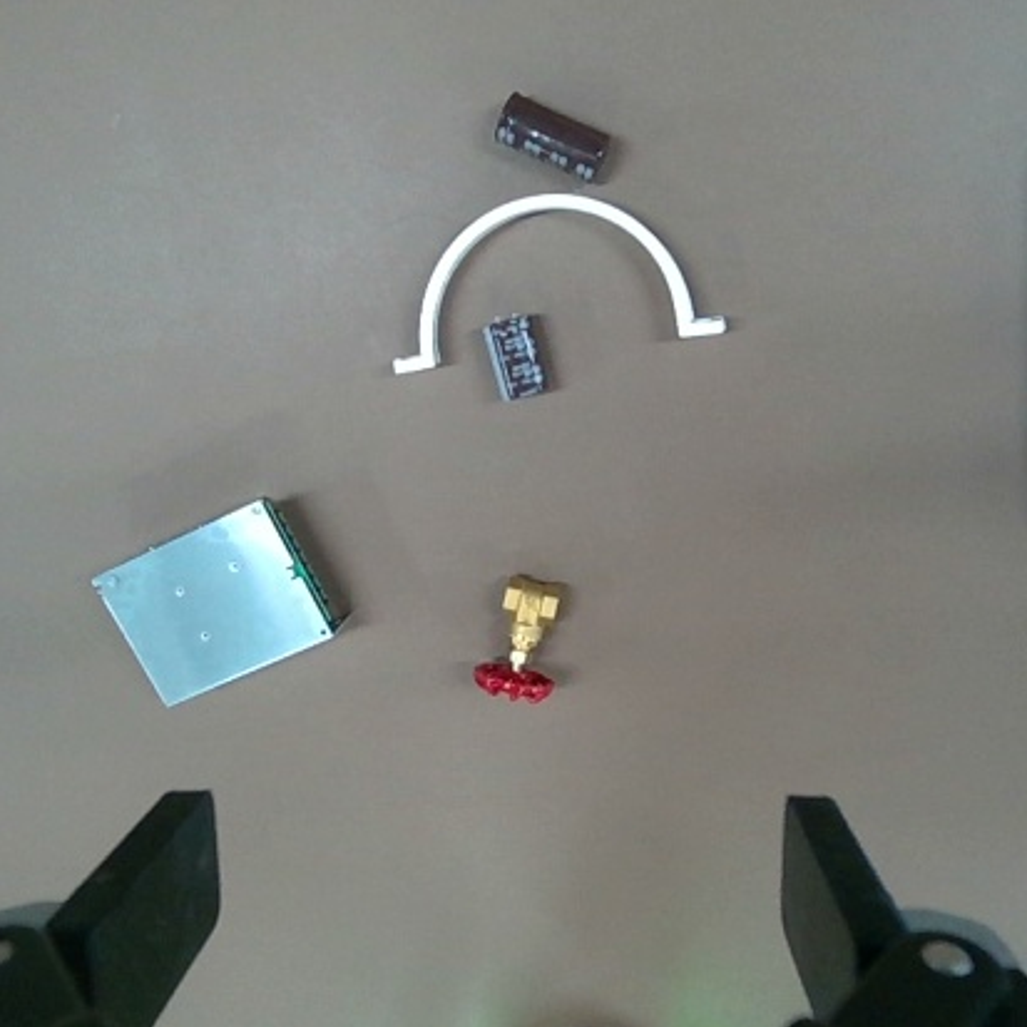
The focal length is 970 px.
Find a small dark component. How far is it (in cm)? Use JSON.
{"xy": [533, 130], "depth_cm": 53.7}
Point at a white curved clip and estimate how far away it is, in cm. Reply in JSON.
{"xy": [692, 324], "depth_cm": 56.1}
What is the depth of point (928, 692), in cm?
62.7
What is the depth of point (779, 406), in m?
0.59
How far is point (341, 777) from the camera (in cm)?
67.7
